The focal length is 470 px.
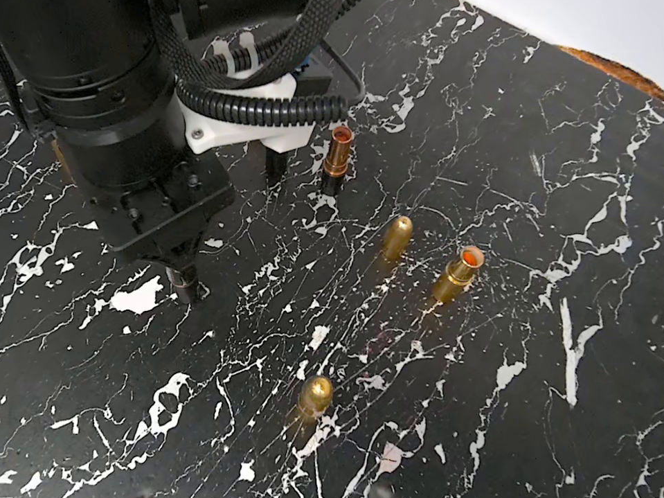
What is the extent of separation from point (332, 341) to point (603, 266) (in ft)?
0.791

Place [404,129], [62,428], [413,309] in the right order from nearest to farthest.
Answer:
[62,428], [413,309], [404,129]

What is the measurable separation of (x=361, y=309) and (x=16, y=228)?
11.57 inches

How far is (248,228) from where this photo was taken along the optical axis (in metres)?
0.393

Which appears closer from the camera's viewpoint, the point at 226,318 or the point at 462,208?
the point at 226,318

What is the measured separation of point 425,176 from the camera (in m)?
0.445

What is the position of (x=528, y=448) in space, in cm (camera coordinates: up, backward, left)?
(-13.0, -34.8, -13.4)

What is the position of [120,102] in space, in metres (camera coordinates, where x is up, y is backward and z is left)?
(0.051, -0.165, 0.080)

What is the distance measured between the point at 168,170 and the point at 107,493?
0.703ft

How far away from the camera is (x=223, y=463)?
30.8 centimetres

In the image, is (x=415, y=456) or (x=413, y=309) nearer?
(x=415, y=456)

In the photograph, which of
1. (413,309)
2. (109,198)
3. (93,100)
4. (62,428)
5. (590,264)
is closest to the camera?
(93,100)

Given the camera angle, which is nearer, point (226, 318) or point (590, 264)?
point (226, 318)

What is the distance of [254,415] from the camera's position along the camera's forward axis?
0.326 meters

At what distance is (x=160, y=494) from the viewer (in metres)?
0.293

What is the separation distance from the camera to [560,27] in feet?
1.852

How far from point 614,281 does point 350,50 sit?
320 mm

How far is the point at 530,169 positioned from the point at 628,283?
121mm

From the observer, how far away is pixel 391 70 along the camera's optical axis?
0.502 meters

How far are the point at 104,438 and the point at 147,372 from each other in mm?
49

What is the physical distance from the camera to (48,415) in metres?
0.301

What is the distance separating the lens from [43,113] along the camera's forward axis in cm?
16.8

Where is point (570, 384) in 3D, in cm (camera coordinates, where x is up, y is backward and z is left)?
(-9.4, -37.5, -17.4)
